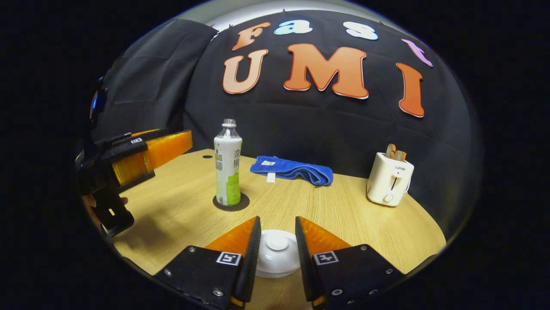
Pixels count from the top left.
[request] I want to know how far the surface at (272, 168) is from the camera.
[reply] About 54.8 cm
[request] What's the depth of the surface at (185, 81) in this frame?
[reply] About 63.0 cm
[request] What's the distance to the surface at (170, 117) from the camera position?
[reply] About 62.6 cm
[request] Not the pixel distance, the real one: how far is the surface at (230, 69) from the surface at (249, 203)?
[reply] About 74.1 cm
